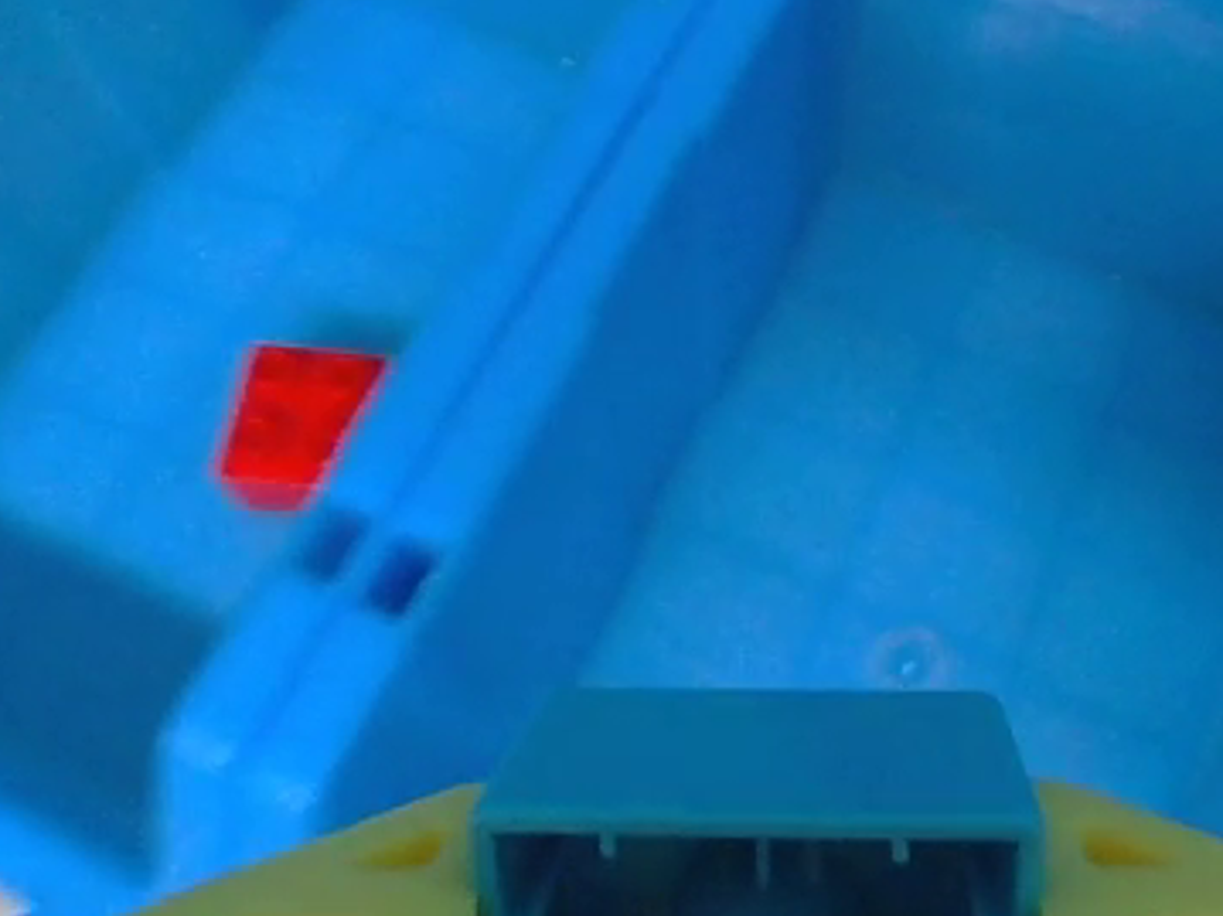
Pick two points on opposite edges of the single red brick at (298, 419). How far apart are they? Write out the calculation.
Real size ≈ 3.6 cm
Opposite edges: (271, 508), (320, 349)
Size in the image = √((320 - 271)² + (508 - 349)²) = 166 px
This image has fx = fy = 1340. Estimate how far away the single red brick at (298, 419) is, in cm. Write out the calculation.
Depth = focal length × real size / size in the image = 1340 × 3.6 / 166 = 29.1 cm
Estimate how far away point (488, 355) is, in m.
0.193
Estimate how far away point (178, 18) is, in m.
0.318
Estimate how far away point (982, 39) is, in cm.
27.4
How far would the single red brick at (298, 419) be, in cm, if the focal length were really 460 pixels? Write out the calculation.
Depth = focal length × real size / size in the image = 460 × 3.6 / 166 = 10.0 cm
